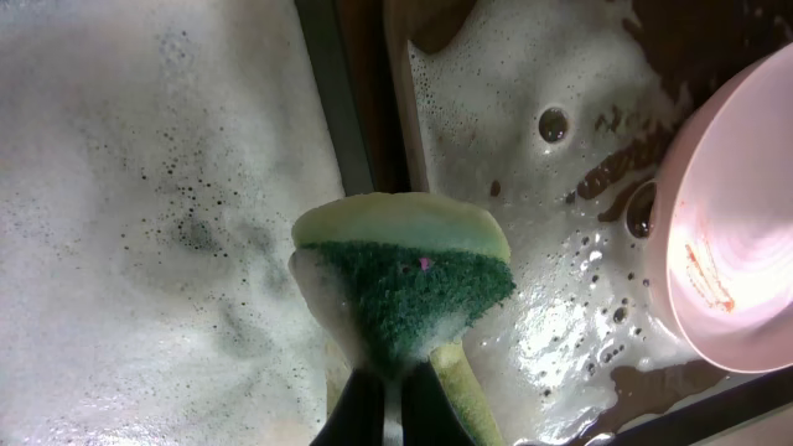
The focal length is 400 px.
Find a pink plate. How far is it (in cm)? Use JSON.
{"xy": [720, 242], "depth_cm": 22.7}
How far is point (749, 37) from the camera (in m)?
0.202
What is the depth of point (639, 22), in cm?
18.5
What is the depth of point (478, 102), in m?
0.174
